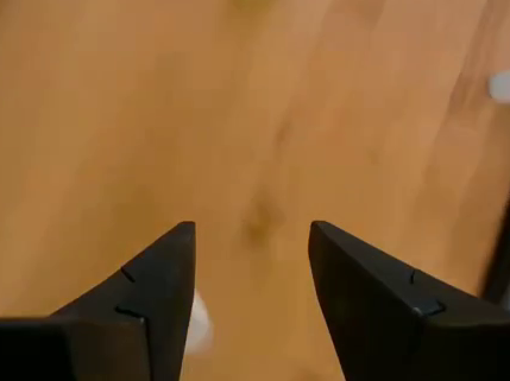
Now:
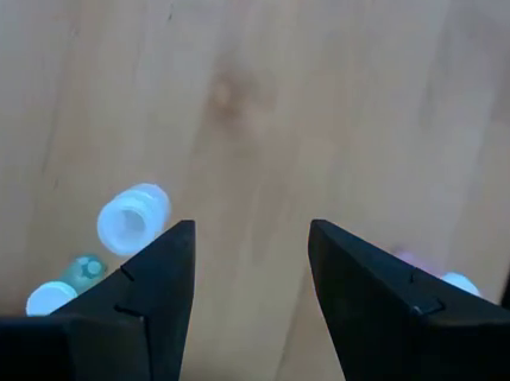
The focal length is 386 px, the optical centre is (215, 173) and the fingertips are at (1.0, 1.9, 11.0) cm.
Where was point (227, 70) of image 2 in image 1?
[262, 200]
